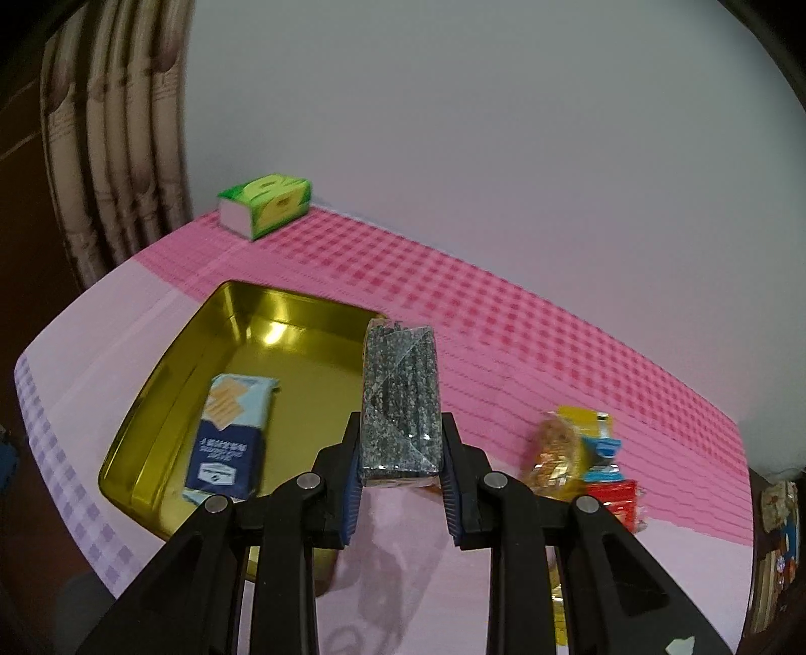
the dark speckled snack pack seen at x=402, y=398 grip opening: 2.6 centimetres
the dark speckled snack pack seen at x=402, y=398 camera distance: 10.4 centimetres
